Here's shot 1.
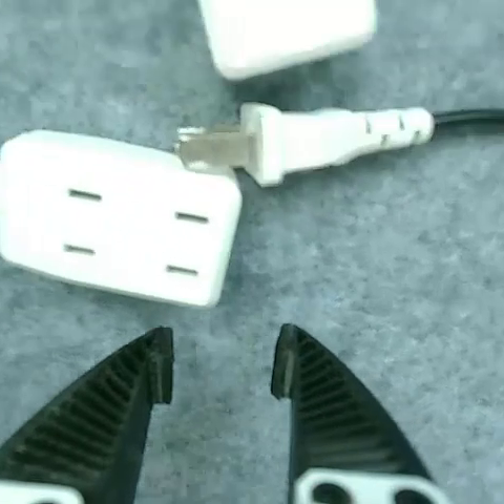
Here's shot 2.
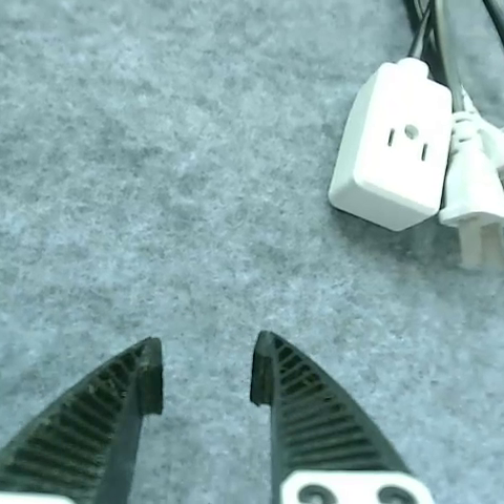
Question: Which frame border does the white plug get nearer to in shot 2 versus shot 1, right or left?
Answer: Right.

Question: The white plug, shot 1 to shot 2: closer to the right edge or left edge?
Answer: Right edge.

